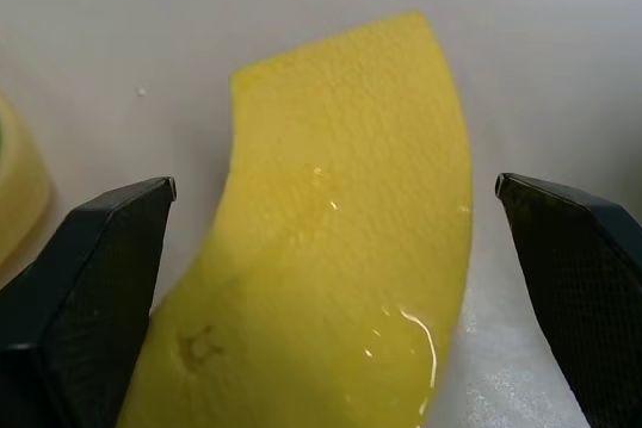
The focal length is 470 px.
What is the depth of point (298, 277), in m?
0.089
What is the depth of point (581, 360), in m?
0.072
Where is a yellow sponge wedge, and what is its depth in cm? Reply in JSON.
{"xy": [308, 321], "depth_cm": 8.3}
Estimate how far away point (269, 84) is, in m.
0.109
